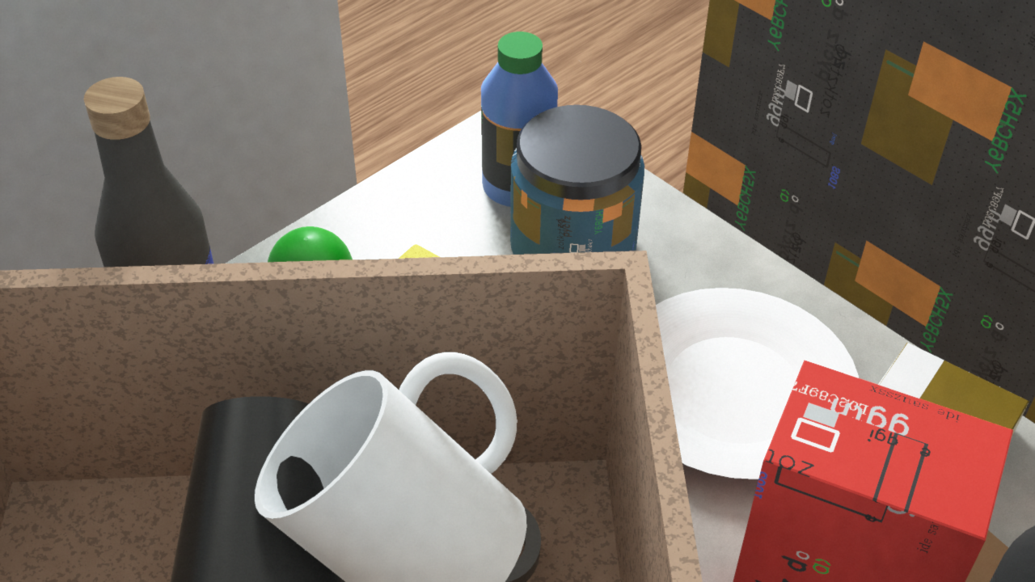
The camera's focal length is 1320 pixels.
> what depth is the jar at <576, 183> at
1. 19 cm 2. 83 cm 3. 40 cm
2
> Compare the depth of the bottle at <511, 107> and the mug at <399, 482>; which is closer to the camera?
1. the bottle 2. the mug
2
> Estimate the distance from the camera to the surface at <242, 571>.
1. 37 cm 2. 59 cm
2
